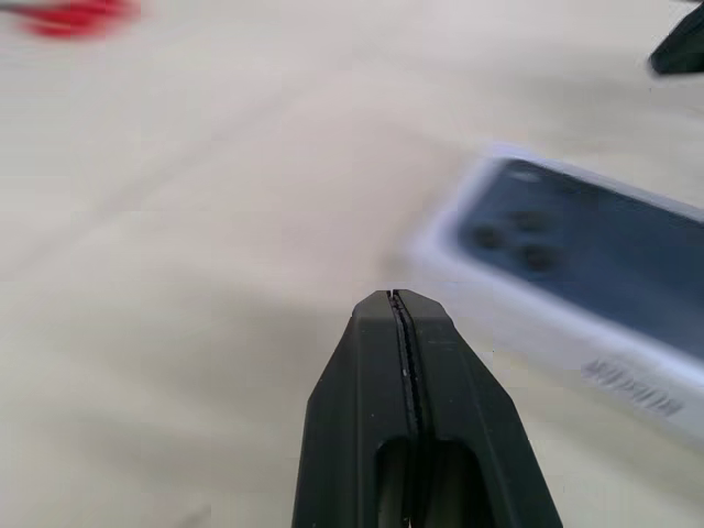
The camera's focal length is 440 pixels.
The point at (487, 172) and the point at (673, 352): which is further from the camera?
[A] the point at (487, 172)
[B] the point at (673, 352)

[A] the point at (487, 172)

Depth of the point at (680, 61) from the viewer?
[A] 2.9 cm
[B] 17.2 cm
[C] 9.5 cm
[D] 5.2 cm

[B] 17.2 cm

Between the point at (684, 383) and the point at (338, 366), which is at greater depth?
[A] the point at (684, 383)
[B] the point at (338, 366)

[A] the point at (684, 383)

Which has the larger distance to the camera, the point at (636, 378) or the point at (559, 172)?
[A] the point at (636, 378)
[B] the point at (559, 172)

[B] the point at (559, 172)

